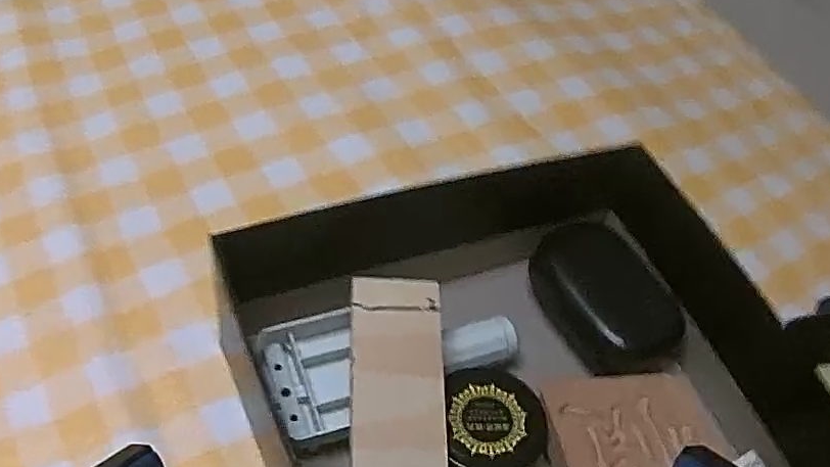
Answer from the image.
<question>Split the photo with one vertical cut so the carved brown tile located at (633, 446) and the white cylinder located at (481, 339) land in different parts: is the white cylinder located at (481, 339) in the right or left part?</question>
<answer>left</answer>
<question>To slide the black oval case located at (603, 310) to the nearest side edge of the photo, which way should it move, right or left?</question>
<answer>right</answer>
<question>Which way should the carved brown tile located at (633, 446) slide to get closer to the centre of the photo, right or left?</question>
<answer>left</answer>
